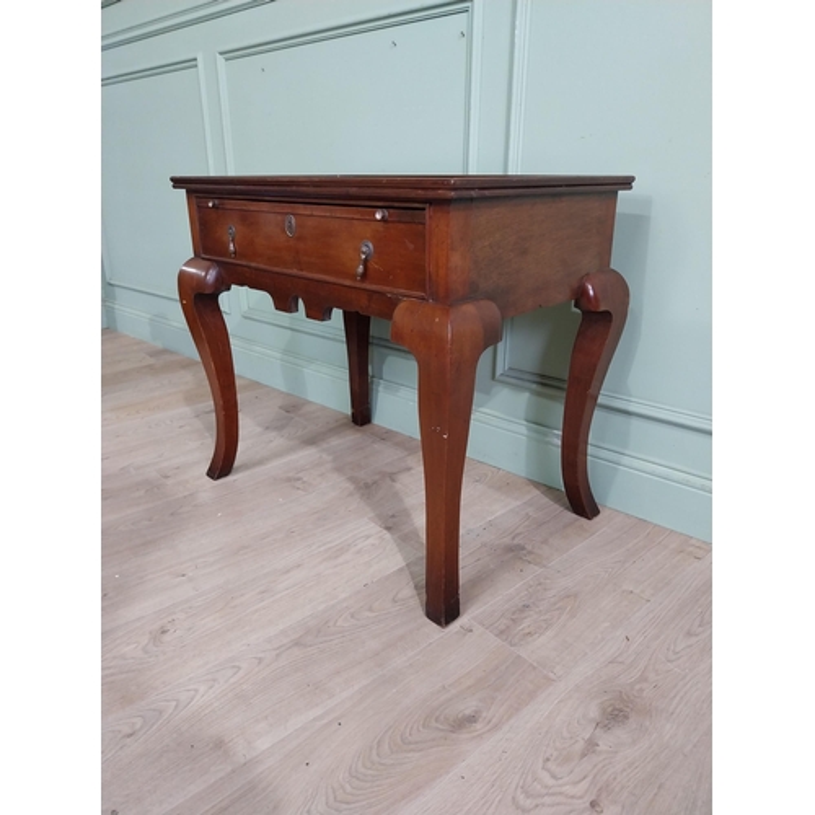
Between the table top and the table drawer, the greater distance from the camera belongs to the table drawer.
